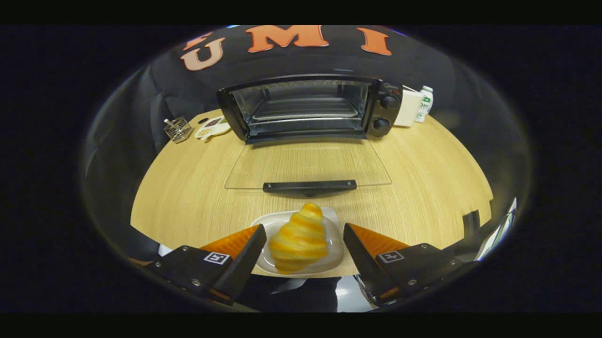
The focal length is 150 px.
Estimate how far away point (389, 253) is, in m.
0.08
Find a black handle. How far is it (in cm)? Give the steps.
Pixel: (309, 186)
Opposite edges: (262, 189), (357, 186)
Apparent size = √((357 − 262)² + (189 − 186)²) = 95 px
True size ≈ 15.6 cm
Distance = focal length × true size ÷ apparent size = 150 × 15.6 ÷ 95 = 24.6 cm
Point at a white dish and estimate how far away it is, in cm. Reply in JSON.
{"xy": [211, 127], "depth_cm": 49.6}
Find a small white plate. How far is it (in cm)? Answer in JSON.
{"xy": [334, 244], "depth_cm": 21.7}
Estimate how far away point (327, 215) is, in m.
0.25
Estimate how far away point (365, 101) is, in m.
0.26
